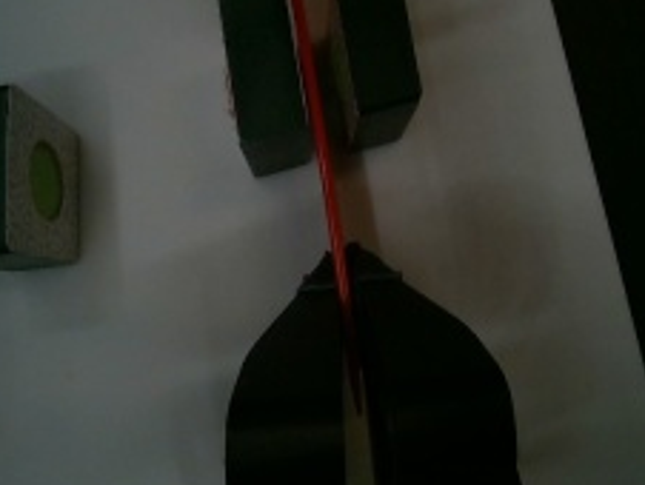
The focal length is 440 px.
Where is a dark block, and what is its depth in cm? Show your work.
Pixel: (255, 27)
Endpoints: (232, 82), (297, 71)
Apparent size = √((297 − 232)² + (82 − 71)²) = 66 px
Actual size ≈ 1.6 cm
Depth = focal length × actual size / apparent size = 440 × 1.6 / 66 = 10.7 cm
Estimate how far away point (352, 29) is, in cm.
10.9
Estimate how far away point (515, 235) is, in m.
0.131
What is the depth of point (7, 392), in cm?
12.5
